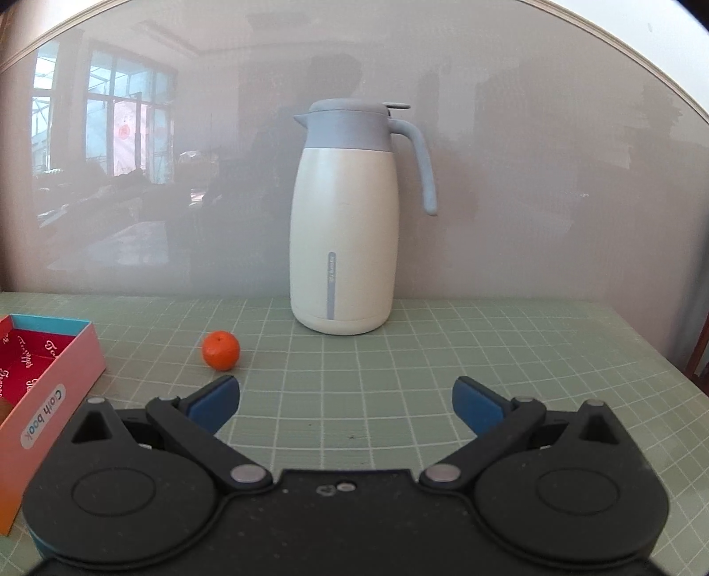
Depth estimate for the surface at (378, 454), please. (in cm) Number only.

23.2

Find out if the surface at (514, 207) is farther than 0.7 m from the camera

no

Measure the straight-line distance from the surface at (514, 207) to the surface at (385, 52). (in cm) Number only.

30.2

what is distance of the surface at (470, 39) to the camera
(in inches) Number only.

13.7

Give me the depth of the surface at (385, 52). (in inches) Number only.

14.3

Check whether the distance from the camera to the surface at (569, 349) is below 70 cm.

yes

